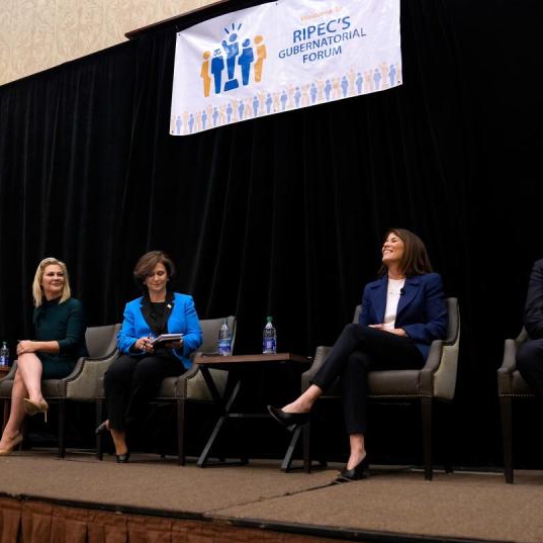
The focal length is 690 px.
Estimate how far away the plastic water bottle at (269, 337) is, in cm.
347.1
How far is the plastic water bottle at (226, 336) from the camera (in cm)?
352.8
